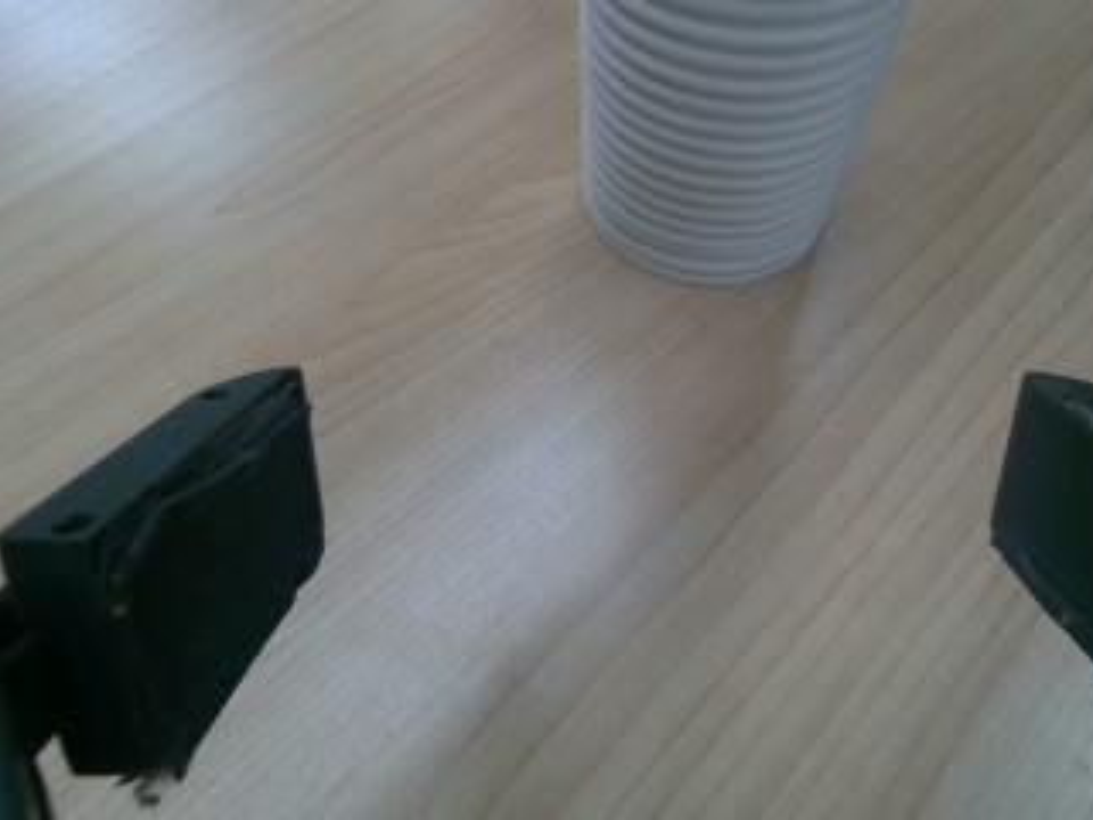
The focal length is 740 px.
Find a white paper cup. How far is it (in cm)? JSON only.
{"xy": [729, 83], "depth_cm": 14.7}
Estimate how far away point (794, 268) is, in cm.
20.7
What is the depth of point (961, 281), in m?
0.206
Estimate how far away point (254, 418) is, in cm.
8.3
